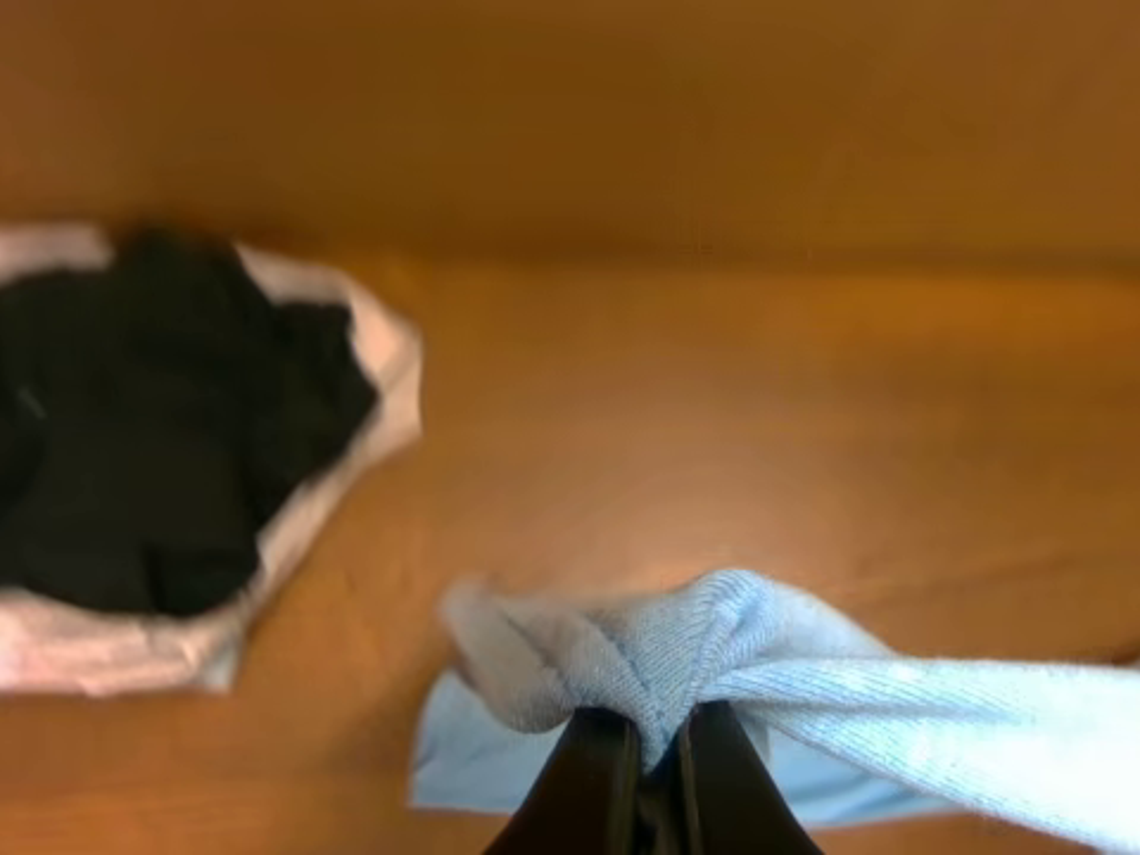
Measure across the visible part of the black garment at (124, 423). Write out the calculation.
Physical size: about 19.8 cm
Edge pixels: (6, 585), (241, 265)
Size in pixels = sqrt((241 - 6)^2 + (585 - 265)^2) = 397 px
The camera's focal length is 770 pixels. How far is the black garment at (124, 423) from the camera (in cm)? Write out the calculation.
Depth = focal length * physical size / size in pixels = 770 * 19.8 / 397 = 38.4 cm
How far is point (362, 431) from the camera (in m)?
0.494
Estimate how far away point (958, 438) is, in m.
0.618
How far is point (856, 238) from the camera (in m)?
0.622
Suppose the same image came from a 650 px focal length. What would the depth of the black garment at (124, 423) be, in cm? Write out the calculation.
Depth = focal length * physical size / size in pixels = 650 * 19.8 / 397 = 32.4 cm
